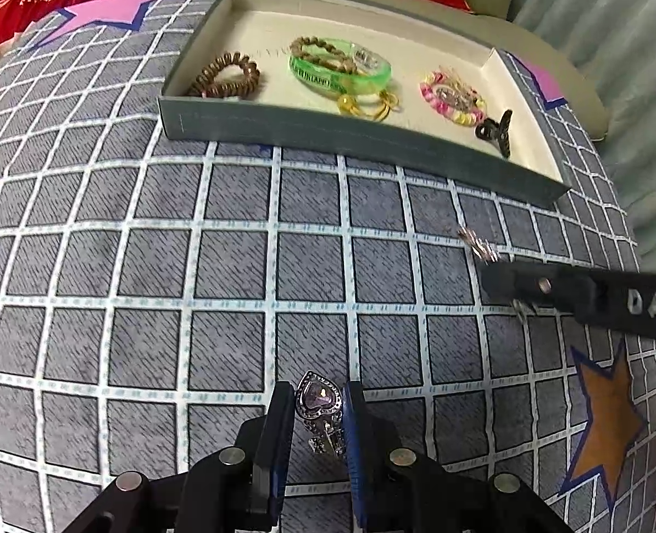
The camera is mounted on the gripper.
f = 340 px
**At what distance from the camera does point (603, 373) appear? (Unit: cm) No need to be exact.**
19 cm

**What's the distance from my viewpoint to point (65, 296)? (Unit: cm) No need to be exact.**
13 cm

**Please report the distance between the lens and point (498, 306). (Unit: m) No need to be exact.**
0.19 m

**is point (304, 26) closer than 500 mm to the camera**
yes

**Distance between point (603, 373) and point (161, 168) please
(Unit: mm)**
342 mm

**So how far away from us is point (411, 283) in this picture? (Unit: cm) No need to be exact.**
18 cm

